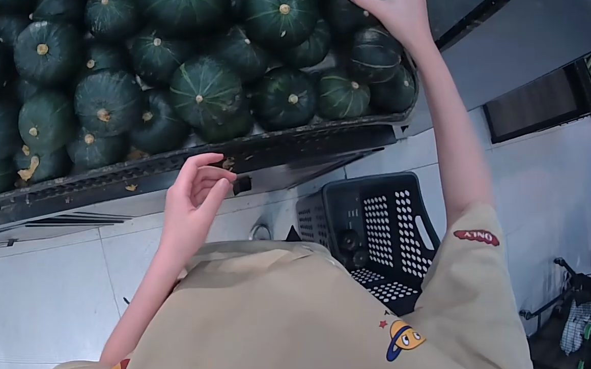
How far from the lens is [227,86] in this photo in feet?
1.17

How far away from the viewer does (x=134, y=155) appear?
1.430ft

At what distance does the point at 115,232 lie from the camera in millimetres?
1268

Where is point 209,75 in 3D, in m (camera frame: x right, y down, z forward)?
(-0.098, -0.130, 0.346)

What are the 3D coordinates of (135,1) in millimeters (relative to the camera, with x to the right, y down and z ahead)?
(-187, -232, 302)

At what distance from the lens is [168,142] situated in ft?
1.34

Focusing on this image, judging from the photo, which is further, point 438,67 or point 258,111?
point 258,111

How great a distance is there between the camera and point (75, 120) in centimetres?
33.5

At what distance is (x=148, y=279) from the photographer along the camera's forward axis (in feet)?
1.03

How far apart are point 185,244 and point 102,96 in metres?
0.20

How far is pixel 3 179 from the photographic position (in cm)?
32.0

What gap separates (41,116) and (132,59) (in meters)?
0.15

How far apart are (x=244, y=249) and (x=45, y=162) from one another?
1.136 ft

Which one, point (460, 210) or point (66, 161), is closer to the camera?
point (460, 210)

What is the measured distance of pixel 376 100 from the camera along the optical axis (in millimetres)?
513

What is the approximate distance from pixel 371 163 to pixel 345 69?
4.049 ft

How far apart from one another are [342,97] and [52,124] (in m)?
0.41

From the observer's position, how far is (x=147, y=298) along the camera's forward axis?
312 millimetres

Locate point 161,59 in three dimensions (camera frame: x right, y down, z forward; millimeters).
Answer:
(-169, -165, 357)

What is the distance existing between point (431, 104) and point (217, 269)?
1.098ft
